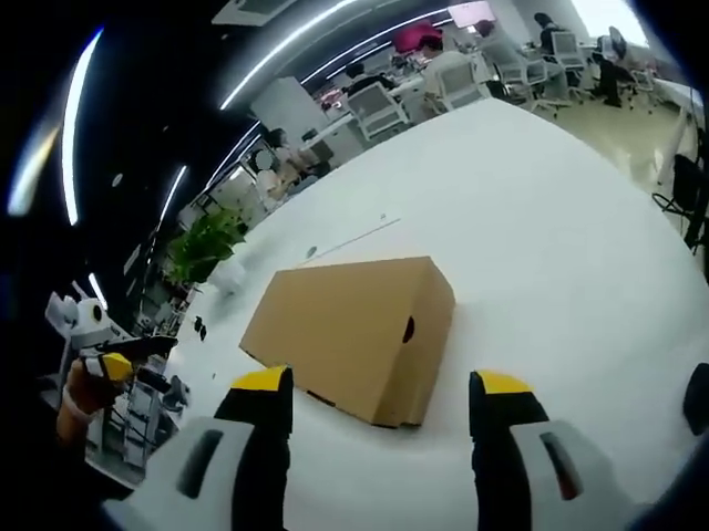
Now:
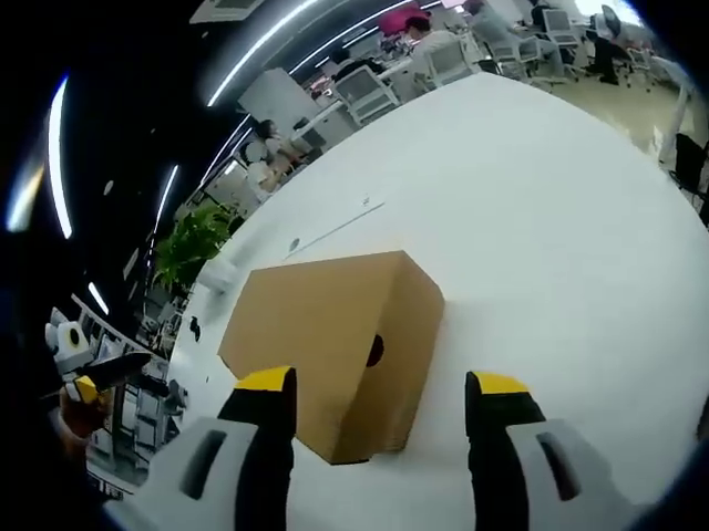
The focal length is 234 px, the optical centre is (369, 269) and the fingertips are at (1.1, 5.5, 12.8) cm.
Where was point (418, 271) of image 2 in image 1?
[438, 274]
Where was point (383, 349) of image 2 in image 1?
[412, 333]
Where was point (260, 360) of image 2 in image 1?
[285, 352]
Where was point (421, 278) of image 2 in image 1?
[441, 280]
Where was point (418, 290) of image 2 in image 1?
[438, 291]
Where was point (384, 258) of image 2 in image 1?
[412, 262]
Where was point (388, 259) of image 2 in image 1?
[415, 263]
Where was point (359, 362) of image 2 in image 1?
[391, 343]
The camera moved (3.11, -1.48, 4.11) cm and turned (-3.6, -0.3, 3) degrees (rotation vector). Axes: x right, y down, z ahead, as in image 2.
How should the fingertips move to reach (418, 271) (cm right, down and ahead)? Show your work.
In image 1: (438, 274)
Lens distortion: too large to triangulate
Depth by eye ≈ 17.6 cm
Right of the camera = (x − centre x) × depth / focal length = (418 − 369) × 17.6 / 234 = 3.7 cm
Down from the camera = (y − centre y) × depth / focal length = (271 − 269) × 17.6 / 234 = 0.2 cm
Offset = (right, down, depth) − fingertips = (3.7, 0.2, 17.6) − (1.1, 5.5, 12.8) = (2.6, -5.3, 4.8) cm
Between the fingers? no
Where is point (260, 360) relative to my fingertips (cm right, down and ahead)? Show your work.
In image 1: (285, 352)
Lens distortion: too large to triangulate
Depth by eye ≈ 20.6 cm
Right of the camera ≈ -11.0 cm
Down from the camera ≈ 9.2 cm
Offset = (right, down, depth) − fingertips = (-11.0, 9.2, 20.6) − (1.1, 5.5, 12.8) = (-12.1, 3.7, 7.8) cm
Between the fingers? no
